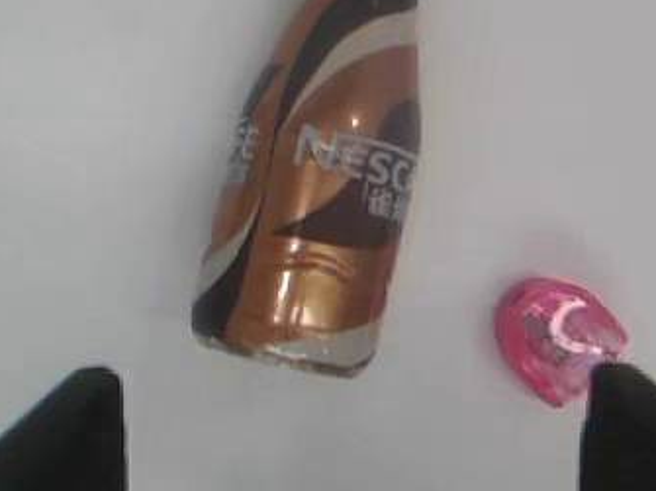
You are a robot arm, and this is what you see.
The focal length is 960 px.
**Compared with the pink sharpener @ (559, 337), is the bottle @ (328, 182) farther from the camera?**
no

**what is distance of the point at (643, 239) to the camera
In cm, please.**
34.2 centimetres

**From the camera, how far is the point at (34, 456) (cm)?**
9.5 centimetres

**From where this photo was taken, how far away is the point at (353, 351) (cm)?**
27.7 centimetres

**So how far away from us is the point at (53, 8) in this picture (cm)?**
31.2 centimetres

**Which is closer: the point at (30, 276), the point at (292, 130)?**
the point at (292, 130)

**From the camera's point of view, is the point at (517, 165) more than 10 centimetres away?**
yes

